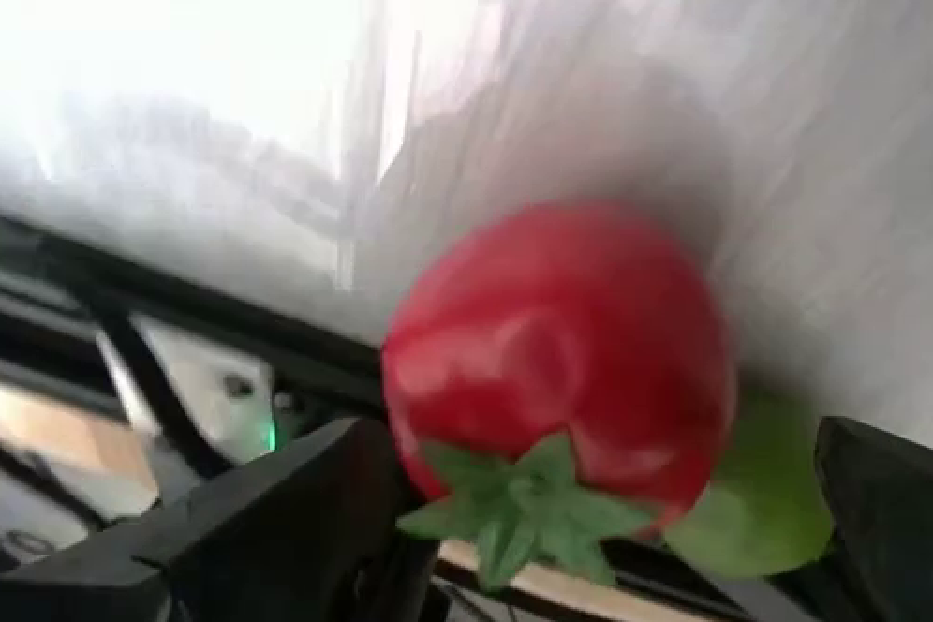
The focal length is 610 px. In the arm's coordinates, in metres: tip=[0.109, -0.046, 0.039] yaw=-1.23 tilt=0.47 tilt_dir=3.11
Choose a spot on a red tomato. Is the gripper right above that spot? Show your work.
Red tomato: pixel (559, 368)
Spot straight below the gripper: (592, 449)
Gap right in the picture ≈ -0.005 m
Gap up in the picture ≈ 0.024 m
Picture right, in the arm's axes = (cos(yaw), sin(yaw)) = (cos(-1.23), sin(-1.23)) = (0.334, -0.942)
Picture up, in the arm's axes = (-sin(yaw), cos(yaw)) = (0.942, 0.334)
Move = gap right * picture right + gap up * picture up = -0.005 * (0.334, -0.942) + 0.024 * (0.942, 0.334) = (0.021, 0.013) m
New position = tip + move = (0.109, -0.046) + (0.021, 0.013) = (0.130, -0.033) m
Length of the move = sqrt(0.021^2 + 0.013^2) = 0.025 m
Lined up (within 0.02 m)? 0.025 >= 0.02, so no
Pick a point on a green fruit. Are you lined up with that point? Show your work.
Green fruit: pixel (767, 504)
Spot straight below the gripper: (592, 449)
Gap right in the picture ≈ 0.040 m
Gap up in the picture ≈ -0.032 m
Picture right, in the arm's axes = (cos(yaw), sin(yaw)) = (cos(-1.23), sin(-1.23)) = (0.334, -0.942)
Picture up, in the arm's axes = (-sin(yaw), cos(yaw)) = (0.942, 0.334)
Move = gap right * picture right + gap up * picture up = 0.040 * (0.334, -0.942) + (-0.032) * (0.942, 0.334) = (-0.017, -0.048) m
New position = tip + move = (0.109, -0.046) + (-0.017, -0.048) = (0.092, -0.094) m
Length of the move = sqrt((-0.017)^2 + (-0.048)^2) = 0.051 m
Lined up (within 0.02 m)? 0.051 >= 0.02, so no
